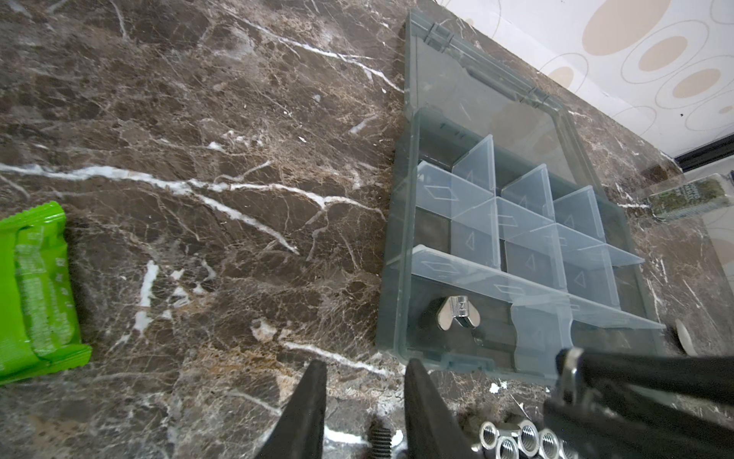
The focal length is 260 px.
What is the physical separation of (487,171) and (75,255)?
297 mm

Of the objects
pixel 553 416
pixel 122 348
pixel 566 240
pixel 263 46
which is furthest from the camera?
pixel 566 240

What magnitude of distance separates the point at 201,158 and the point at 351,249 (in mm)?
131

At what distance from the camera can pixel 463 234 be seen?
0.795 feet

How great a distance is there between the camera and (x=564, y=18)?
0.43 m

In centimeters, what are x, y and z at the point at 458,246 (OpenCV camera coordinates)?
(8.9, 1.6, 24.3)

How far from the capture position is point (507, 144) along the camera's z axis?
1.152 ft

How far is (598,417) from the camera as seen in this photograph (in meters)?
0.10

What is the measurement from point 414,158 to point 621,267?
291 mm

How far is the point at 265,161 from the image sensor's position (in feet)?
0.69

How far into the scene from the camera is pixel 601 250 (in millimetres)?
259

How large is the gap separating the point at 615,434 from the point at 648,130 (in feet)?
2.62

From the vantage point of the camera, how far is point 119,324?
0.15m

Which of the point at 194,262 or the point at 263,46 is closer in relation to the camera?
the point at 194,262

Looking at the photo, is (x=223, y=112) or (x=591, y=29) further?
(x=591, y=29)

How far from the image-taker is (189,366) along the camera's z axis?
153mm

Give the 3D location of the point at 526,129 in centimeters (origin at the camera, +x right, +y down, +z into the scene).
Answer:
(24.2, -13.8, 38.4)

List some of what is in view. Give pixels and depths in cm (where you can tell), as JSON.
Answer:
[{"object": "black threaded stud", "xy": [379, 439], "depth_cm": 17.0}, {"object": "green snack packet", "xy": [35, 293]}]
